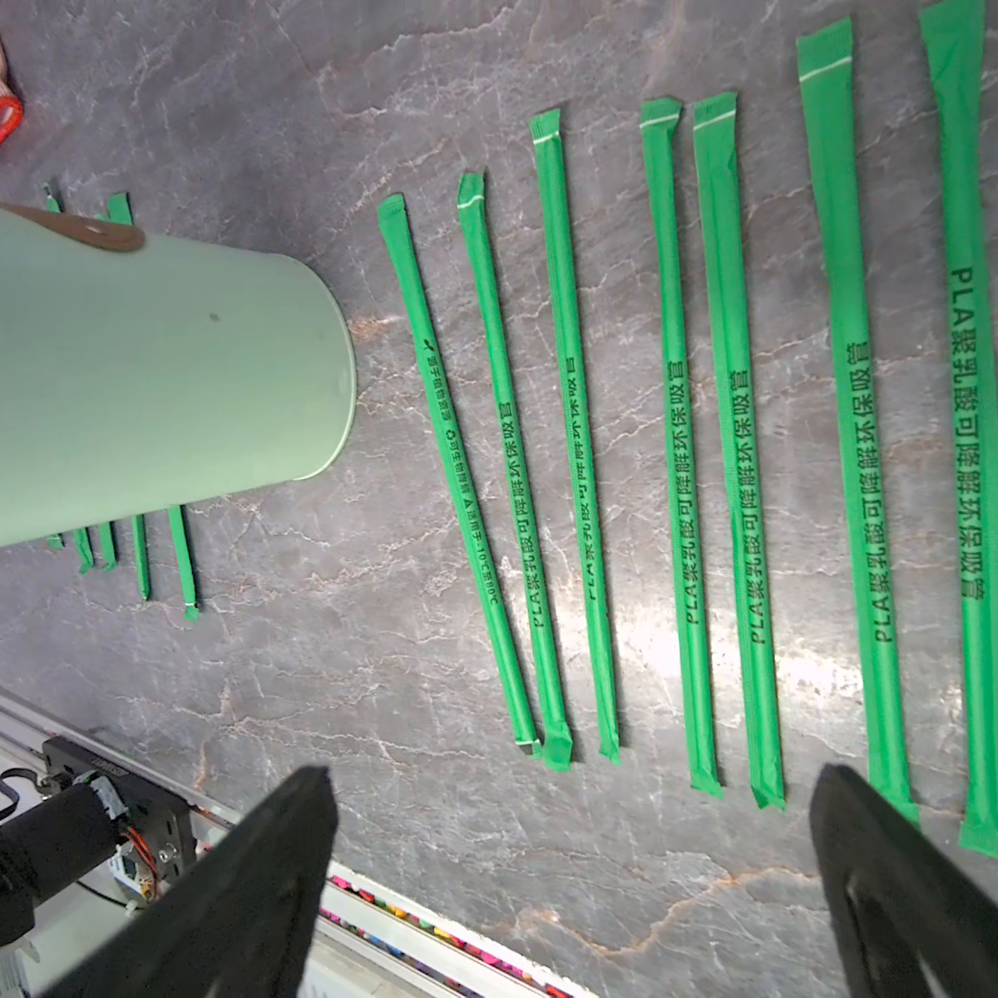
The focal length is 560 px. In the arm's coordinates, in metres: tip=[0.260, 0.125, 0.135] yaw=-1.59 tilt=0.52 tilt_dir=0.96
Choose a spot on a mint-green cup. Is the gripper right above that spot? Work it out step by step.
Mint-green cup: at (17, 382)
Where the gripper would land: (716, 575)
Error right in the image ~ -0.173 m
Error up in the image ~ 0.064 m
Image right, in the arm's axes = (cos(yaw), sin(yaw)) = (cos(-1.59), sin(-1.59)) = (-0.019, -1.000)
Image up, in the arm's axes = (-sin(yaw), cos(yaw)) = (1.000, -0.019)
Move = error right * image right + error up * image up = -0.173 * (-0.019, -1.000) + 0.064 * (1.000, -0.019) = (0.067, 0.172) m
Target = tip + move = (0.260, 0.125) + (0.067, 0.172) = (0.327, 0.297) m
Distance to move = sqrt(0.067**2 + 0.172**2) = 0.185 m
Lined up (within 0.02 m)? 0.185 >= 0.02, so no
